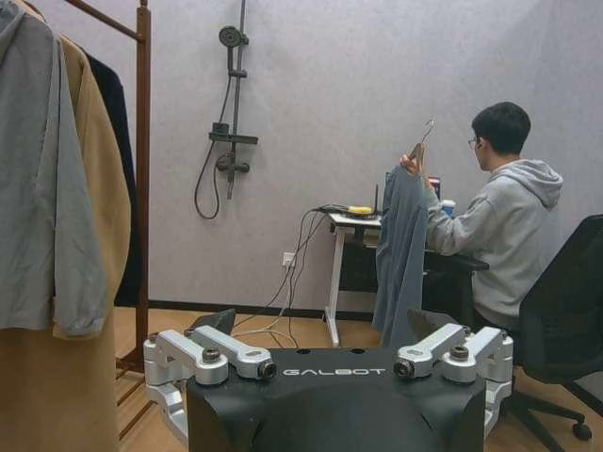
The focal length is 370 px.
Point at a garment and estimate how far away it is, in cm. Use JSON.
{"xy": [505, 230], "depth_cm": 133.1}
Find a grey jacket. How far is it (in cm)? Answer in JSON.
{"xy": [51, 258], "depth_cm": 78.2}
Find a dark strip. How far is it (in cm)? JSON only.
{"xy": [250, 308], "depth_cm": 242.6}
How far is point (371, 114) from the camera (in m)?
2.259
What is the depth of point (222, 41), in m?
1.953
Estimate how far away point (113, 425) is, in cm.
94.5
